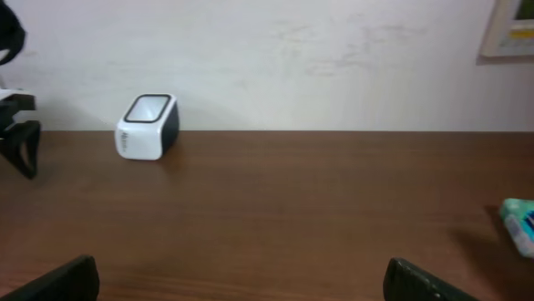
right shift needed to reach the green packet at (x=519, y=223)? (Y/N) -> Y
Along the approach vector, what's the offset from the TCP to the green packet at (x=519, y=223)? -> The green packet at (x=519, y=223): 18.7 centimeters.
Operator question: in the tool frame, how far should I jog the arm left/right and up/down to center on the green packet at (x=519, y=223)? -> Shift 29.6 centimeters to the right and 11.7 centimeters down.
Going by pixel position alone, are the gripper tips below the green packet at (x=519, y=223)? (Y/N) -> Y.
